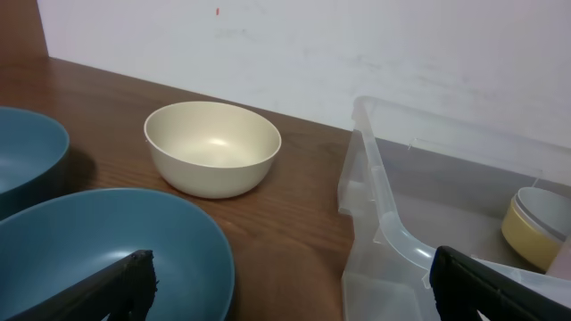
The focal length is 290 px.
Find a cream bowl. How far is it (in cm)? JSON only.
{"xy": [215, 143], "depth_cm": 44.7}
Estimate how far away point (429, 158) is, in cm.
41.5
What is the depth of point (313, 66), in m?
0.570
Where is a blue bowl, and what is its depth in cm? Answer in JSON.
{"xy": [70, 235], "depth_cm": 23.5}
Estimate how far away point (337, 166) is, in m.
0.492
